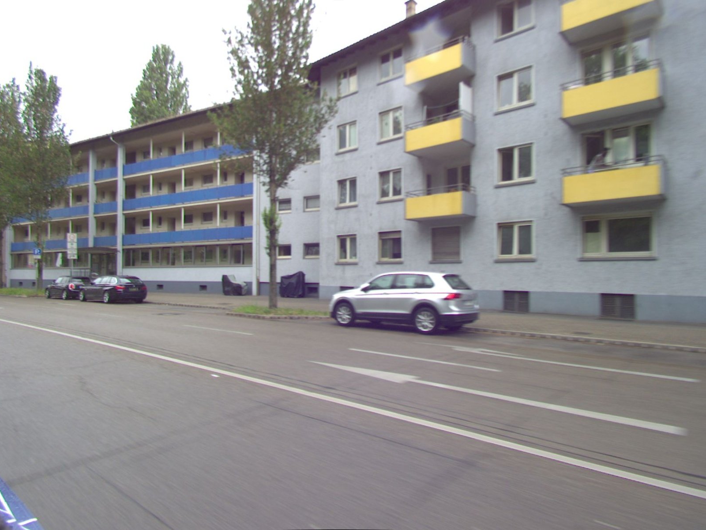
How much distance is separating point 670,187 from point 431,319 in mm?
8357

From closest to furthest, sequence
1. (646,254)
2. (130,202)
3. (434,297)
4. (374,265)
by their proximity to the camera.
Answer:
(434,297)
(646,254)
(374,265)
(130,202)

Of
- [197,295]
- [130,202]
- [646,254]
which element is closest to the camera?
[646,254]

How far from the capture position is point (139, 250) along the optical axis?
32.4 m

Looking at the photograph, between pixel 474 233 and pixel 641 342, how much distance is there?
7.80 meters

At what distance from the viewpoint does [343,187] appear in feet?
73.3

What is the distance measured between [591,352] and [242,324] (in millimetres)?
9543

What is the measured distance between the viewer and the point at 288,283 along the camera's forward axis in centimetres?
2445

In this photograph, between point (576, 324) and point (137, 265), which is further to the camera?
point (137, 265)

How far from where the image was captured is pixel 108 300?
72.9 feet

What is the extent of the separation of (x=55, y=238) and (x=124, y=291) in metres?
24.6

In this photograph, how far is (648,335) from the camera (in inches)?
430

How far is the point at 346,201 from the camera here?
22.2m

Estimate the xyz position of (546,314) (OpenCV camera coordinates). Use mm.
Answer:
(6650, 1651, 15379)

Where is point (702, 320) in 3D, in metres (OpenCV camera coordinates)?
(9.80, 1.51, 12.62)

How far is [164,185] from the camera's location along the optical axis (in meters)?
33.2

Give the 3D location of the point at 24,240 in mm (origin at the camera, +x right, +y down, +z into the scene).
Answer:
(-32920, -2418, 43244)

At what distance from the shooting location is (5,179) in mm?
28005

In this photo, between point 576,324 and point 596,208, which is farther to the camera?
point 596,208

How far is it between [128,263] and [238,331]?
2959cm

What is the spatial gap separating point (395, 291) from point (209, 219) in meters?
22.6

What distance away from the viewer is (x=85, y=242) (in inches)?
1411

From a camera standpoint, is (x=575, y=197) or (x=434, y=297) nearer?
(x=434, y=297)
